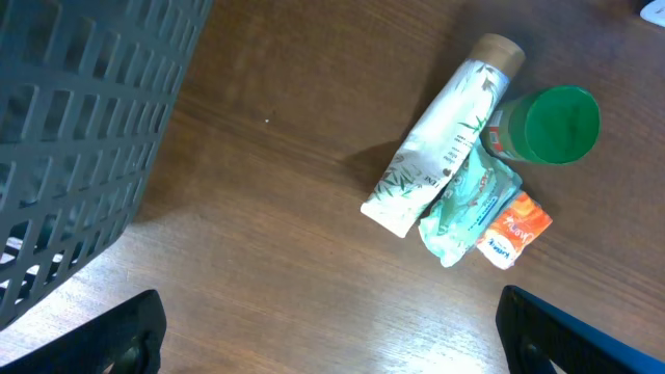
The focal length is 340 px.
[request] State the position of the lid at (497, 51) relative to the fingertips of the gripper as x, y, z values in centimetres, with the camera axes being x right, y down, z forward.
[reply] (15.1, -15.8, 21.0)
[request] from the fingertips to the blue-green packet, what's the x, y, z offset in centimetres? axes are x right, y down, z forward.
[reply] (15.0, -3.8, 23.5)
